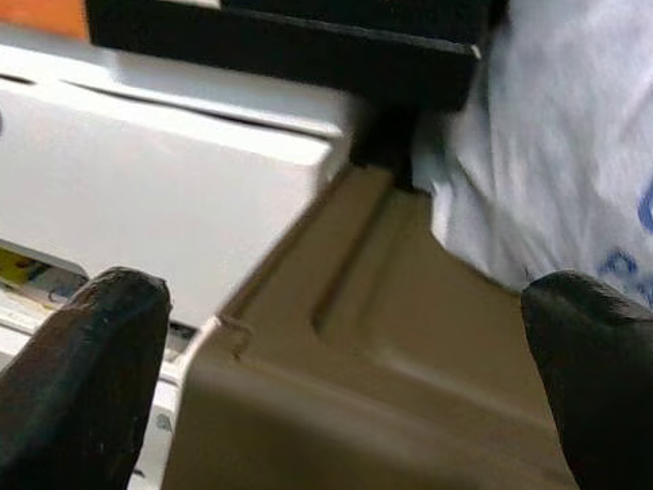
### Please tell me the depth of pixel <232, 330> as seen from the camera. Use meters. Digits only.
0.19

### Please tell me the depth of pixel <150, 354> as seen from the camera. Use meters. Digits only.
0.09

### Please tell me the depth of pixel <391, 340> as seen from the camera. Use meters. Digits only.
0.21

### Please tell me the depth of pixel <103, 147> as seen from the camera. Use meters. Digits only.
0.31

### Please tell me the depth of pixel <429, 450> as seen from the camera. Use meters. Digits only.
0.17

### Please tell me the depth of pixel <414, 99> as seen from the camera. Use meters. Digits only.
0.26

